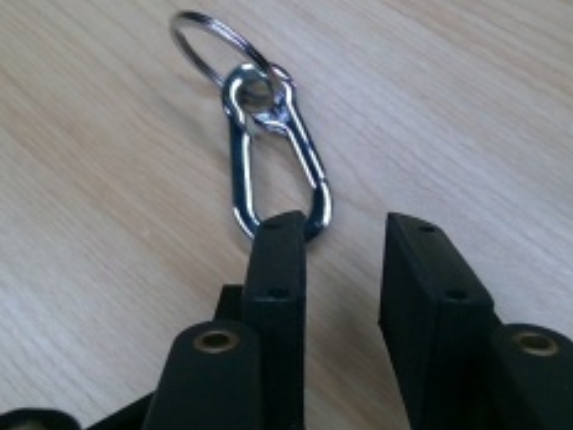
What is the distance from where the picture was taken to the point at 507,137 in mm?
131

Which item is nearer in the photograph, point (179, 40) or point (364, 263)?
point (364, 263)

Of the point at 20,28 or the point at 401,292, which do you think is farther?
the point at 20,28

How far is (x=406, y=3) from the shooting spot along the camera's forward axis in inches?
5.77

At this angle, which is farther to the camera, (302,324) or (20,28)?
(20,28)

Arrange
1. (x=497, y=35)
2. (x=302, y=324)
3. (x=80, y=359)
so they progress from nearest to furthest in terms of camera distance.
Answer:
(x=302, y=324) → (x=80, y=359) → (x=497, y=35)

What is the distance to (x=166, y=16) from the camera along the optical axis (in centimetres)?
15.1

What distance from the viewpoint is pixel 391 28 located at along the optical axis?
0.144 meters

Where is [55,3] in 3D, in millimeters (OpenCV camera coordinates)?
(-65, -59, 155)

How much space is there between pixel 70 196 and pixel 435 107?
0.307ft

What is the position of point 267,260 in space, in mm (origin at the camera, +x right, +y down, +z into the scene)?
(-3, 7, 83)

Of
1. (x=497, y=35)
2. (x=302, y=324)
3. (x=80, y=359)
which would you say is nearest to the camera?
(x=302, y=324)

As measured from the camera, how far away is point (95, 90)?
14.4 cm

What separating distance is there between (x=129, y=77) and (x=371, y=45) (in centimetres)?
6.4

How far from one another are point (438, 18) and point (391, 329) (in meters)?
0.091

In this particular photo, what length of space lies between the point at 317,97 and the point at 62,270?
0.075m

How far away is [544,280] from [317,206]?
0.178 feet

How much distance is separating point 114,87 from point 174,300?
0.060 metres

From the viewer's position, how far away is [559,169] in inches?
5.01

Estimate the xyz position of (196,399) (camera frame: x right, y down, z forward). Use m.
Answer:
(-0.010, 0.020, 0.059)

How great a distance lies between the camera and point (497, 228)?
0.123 meters

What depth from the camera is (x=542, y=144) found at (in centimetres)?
13.0

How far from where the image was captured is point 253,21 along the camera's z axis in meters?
0.148
